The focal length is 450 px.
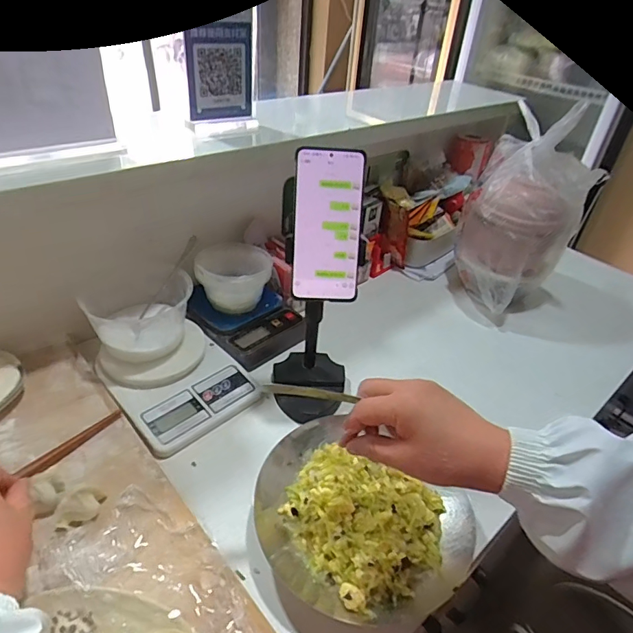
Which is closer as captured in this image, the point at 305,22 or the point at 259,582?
the point at 259,582

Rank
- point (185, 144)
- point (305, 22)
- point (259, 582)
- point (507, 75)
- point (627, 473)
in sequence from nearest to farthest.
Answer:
point (627, 473)
point (259, 582)
point (185, 144)
point (507, 75)
point (305, 22)

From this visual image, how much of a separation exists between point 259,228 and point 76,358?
35.9cm

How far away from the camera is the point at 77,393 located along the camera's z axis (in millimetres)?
583

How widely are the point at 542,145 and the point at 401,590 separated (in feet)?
2.284

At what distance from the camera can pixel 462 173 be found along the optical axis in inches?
40.75

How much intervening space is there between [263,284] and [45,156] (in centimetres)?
33.2

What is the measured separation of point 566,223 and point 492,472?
0.608 metres

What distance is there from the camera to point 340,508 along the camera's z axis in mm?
448

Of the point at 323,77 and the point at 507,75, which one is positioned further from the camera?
the point at 323,77

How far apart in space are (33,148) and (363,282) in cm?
58.3

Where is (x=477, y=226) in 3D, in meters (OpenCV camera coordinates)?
(0.278, -0.156, 0.779)

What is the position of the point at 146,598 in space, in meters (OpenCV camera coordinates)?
(-0.144, 0.240, 0.383)

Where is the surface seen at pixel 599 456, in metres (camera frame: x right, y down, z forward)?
(0.186, 0.092, 0.296)

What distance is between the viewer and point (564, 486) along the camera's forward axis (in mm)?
299

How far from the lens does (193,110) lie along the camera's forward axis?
637 mm

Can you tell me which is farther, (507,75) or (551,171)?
(507,75)

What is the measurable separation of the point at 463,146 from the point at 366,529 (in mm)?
905

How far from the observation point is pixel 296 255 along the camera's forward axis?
49.2 cm

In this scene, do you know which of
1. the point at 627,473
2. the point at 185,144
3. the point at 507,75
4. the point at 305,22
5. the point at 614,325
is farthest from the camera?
the point at 305,22

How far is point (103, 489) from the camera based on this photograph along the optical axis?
0.480 meters

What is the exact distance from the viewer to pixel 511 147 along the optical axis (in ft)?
2.600

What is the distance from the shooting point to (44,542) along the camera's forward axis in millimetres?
424
